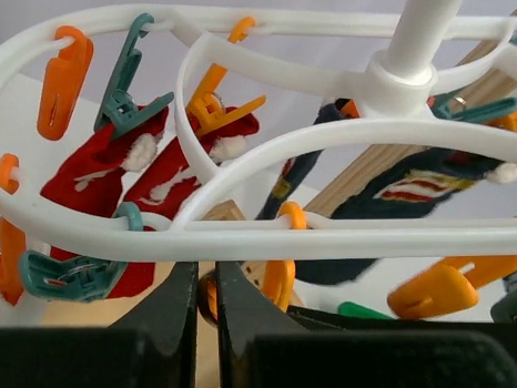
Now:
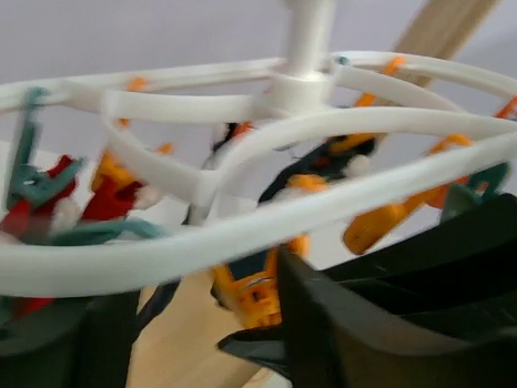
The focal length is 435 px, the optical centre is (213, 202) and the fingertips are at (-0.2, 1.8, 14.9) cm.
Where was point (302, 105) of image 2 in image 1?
[392, 106]
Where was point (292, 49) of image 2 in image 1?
[398, 42]
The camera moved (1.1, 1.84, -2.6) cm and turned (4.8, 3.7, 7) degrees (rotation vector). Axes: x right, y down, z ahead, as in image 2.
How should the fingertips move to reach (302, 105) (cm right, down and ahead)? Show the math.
In image 1: (392, 106)
Lens distortion: small
Without the rotation = (392, 106) rotated by (-4.8, -3.7, -7) degrees = (347, 127)
Shift in x = 347 - 302 = 45 px
Pixels from centre = 347 - 213 = 134 px
Depth = (focal length * move right - pixels from centre * move ahead) / shift = (435 * 1.1 - 134 * (-2.6)) / 45 = (478.5 - (-348.4)) / 45 = 826.9 / 45 = 18.4 cm
Right of the camera = (x - centre x) * depth / focal length = (302 - 213) * 18.4 / 435 = 3.8 cm
Down from the camera = (y - centre y) * depth / focal length = (105 - 202) * 18.4 / 435 = -4.1 cm
From the fingertips = (right, down, depth) - fingertips = (3.8, -4.1, 18.4) - (-0.2, 1.8, 14.9) = (4.0, -5.9, 3.5) cm
Would closing now pinch that exact spot? no
